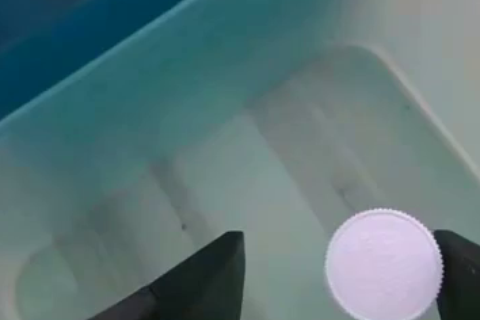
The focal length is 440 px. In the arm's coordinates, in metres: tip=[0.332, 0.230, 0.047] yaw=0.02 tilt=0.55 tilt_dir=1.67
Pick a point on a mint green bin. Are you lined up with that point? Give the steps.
Mint green bin: at (351, 83)
Going straight down, the gripper lands at: (335, 248)
Offset right in the image ≈ 0.009 m
Offset up in the image ≈ 0.065 m
Image right, in the arm's axes = (cos(yaw), sin(yaw)) = (cos(0.02), sin(0.02)) = (1.000, 0.020)
Image up, in the arm's axes = (-sin(yaw), cos(yaw)) = (-0.020, 1.000)
Move = offset right · image right + offset up · image up = 0.009 · (1.000, 0.020) + 0.065 · (-0.020, 1.000) = (0.008, 0.065) m
Goal = tip + move = (0.332, 0.230) + (0.008, 0.065) = (0.340, 0.295) m
Length of the move = √(0.008² + 0.065²) = 0.065 m
Lined up (within 0.02 m)? 0.065 ≥ 0.02, so no
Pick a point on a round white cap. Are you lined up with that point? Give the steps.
Round white cap: at (385, 265)
Going straight down, the gripper lands at: (335, 248)
Offset right in the image ≈ 0.010 m
Offset up in the image ≈ -0.004 m
Image right, in the arm's axes = (cos(yaw), sin(yaw)) = (cos(0.02), sin(0.02)) = (1.000, 0.020)
Image up, in the arm's axes = (-sin(yaw), cos(yaw)) = (-0.020, 1.000)
Move = offset right · image right + offset up · image up = 0.010 · (1.000, 0.020) + (-0.004) · (-0.020, 1.000) = (0.010, -0.004) m
Goal = tip + move = (0.332, 0.230) + (0.010, -0.004) = (0.342, 0.226) m
Length of the move = √(0.010² + (-0.004)²) = 0.011 m
Lined up (within 0.02 m)? 0.011 < 0.02, so yes
